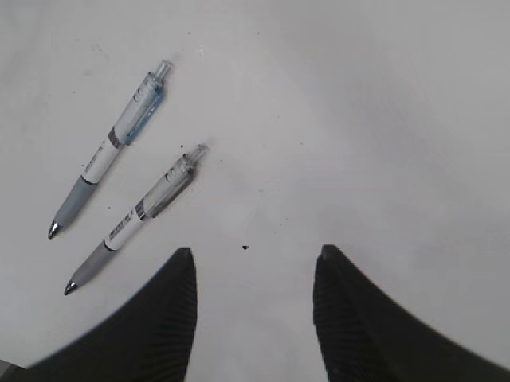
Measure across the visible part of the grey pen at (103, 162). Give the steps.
Physical size ≈ 14.6 cm
Edges: (56, 234), (170, 63)
Size in pixels = √((170 − 56)² + (234 − 63)²) = 206 px
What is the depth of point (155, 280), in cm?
9.5
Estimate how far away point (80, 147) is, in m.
0.270
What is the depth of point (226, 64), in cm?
23.9
